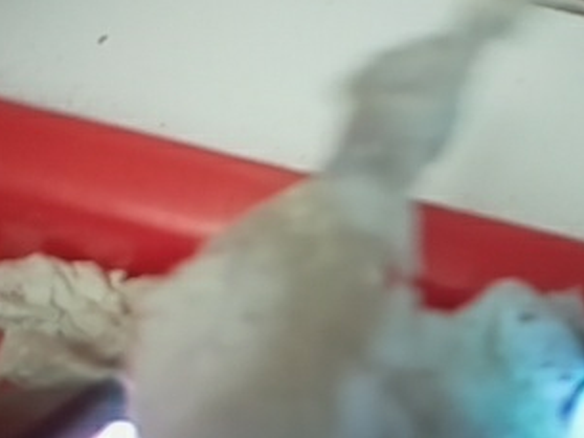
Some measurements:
Q: How much distance separates the camera from the point at (565, 266) (cm)? Tell me briefly.
A: 6.4 cm, roughly.
Q: Would you say the point at (493, 21) lies more than 23 cm from where the camera is? Write 1 for yes and 0 for no.
A: 0
Q: The point at (4, 52) and the point at (493, 21): distance (cm)? Tell me briefly.
A: Roughly 7.4 cm in a straight line.
Q: Looking at this photo, what's the depth of the point at (67, 253) (cm)? Tell me briefly.
A: Depth: 7.9 cm.
Q: the depth at the point at (56, 184) (cm)? Tell me briefly.
A: Approximately 6.9 cm.
